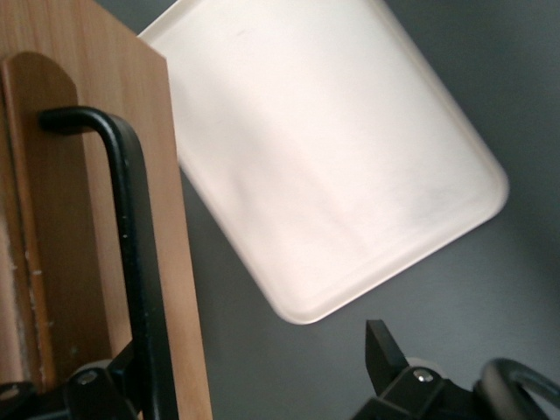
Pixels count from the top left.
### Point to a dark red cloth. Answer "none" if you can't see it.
none

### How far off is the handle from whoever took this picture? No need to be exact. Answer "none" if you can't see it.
0.11 m

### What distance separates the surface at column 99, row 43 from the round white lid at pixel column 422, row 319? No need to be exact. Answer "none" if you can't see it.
none

